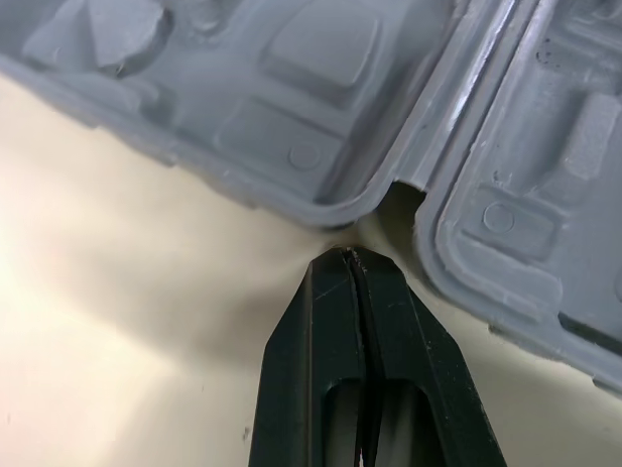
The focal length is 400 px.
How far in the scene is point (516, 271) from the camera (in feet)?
0.274

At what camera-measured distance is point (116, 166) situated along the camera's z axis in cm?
9.8

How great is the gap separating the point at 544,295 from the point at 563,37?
0.071 meters

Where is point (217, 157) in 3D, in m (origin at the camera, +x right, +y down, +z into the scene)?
(-0.022, -0.017, 0.091)

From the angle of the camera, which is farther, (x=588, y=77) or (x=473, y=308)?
(x=588, y=77)

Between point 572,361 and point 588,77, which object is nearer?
point 572,361

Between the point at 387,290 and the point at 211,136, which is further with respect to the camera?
the point at 211,136

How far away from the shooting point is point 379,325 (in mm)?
65

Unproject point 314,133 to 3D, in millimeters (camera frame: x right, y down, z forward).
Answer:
(1, -24, 97)

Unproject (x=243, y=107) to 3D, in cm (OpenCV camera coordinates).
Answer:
(-1.7, -3.1, 9.9)

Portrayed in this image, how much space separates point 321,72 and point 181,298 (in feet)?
0.219

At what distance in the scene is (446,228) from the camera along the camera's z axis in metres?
0.082

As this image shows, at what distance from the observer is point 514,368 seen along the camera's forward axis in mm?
83

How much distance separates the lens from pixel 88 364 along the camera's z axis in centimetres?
9.2

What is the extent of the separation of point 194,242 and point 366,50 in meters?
0.067

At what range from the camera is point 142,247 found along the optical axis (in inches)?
3.79

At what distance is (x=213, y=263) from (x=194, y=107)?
0.039m

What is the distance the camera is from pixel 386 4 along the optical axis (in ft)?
0.349

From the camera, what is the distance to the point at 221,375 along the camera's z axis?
0.090 meters

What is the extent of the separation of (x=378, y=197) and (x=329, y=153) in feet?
0.068

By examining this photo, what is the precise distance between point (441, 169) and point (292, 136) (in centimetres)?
3.6
